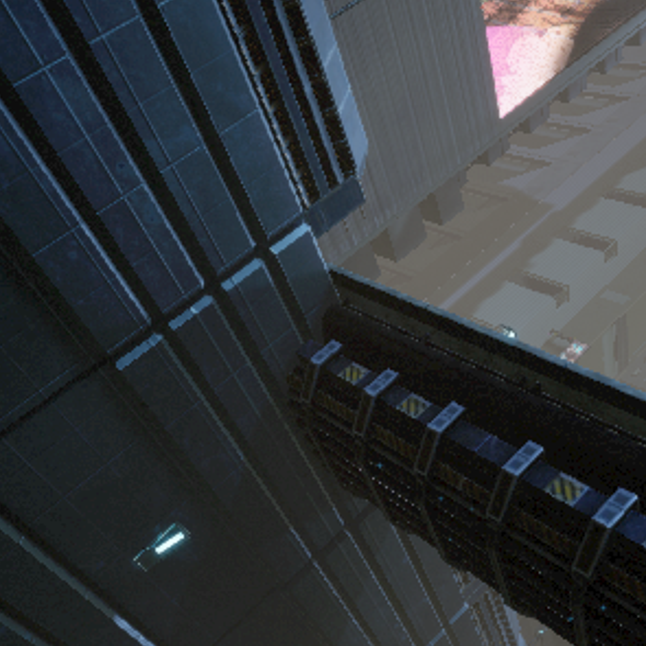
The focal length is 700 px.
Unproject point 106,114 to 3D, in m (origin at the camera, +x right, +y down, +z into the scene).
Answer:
(-2.42, -2.27, 9.27)

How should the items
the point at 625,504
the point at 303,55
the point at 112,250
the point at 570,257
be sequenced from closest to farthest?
1. the point at 625,504
2. the point at 112,250
3. the point at 303,55
4. the point at 570,257

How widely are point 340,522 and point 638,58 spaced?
75.3 m

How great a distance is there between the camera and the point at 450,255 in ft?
194

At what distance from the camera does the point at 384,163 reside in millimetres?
26463

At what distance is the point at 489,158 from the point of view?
34.0 metres

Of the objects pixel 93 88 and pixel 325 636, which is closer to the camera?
pixel 93 88

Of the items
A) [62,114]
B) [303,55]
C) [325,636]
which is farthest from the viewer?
[325,636]

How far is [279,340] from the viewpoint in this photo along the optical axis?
11544mm

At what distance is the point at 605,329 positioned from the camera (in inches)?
1985

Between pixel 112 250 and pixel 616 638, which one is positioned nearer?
pixel 616 638

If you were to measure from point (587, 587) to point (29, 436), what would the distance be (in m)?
7.45

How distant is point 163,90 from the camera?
9.52 meters

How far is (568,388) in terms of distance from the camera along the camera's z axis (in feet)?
28.5

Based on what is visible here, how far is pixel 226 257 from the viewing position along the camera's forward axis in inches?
417

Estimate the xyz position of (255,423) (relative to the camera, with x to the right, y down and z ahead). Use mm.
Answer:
(-1078, 1718, 11709)

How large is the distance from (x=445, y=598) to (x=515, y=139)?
6204cm

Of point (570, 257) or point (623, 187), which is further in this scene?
point (623, 187)

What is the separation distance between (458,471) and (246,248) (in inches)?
175

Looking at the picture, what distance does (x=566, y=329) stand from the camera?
5185 centimetres

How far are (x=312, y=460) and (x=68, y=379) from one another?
4.75m

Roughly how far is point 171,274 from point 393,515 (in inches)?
199

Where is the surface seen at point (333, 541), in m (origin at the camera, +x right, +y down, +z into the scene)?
(0.22, 4.49, 13.85)
